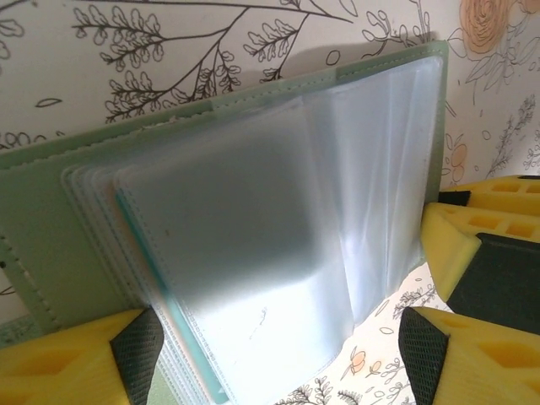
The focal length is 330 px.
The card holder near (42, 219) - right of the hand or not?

No

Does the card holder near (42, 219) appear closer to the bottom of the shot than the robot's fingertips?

No.

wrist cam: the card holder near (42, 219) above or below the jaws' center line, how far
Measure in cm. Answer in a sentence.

In the wrist camera image, the vertical offset of the card holder near (42, 219) from the gripper's pointing line is 3.5 cm up.

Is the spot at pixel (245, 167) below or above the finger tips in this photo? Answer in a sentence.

In the photo, the spot at pixel (245, 167) is above the finger tips.

